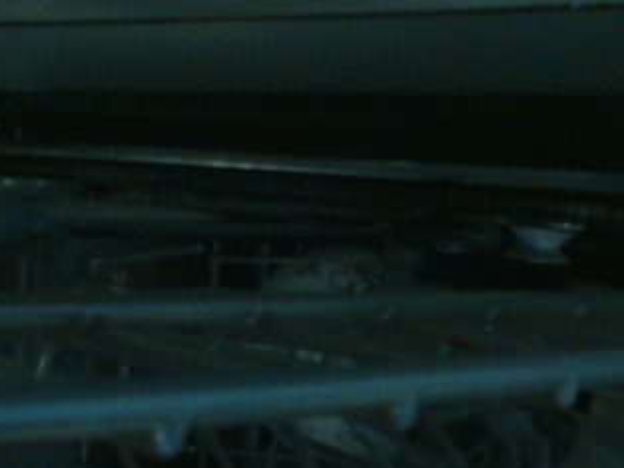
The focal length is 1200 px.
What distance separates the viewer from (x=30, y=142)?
612 mm

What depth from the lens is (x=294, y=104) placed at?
0.492m

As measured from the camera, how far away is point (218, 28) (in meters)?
0.513

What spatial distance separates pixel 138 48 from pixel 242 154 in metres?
0.078

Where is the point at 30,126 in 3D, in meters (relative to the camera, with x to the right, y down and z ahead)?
(-0.143, -0.055, 0.615)

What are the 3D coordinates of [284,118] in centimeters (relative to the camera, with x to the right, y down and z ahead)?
(-1.1, -4.7, 49.5)

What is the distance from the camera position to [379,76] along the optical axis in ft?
1.502

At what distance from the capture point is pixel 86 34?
56.0cm

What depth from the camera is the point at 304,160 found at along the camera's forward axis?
1.614ft

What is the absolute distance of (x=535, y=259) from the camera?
0.480 m

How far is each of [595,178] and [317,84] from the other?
0.125 metres

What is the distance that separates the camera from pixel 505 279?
1.644ft

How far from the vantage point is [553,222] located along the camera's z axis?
0.446 metres

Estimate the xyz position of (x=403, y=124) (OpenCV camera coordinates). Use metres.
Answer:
(0.034, -0.040, 0.452)
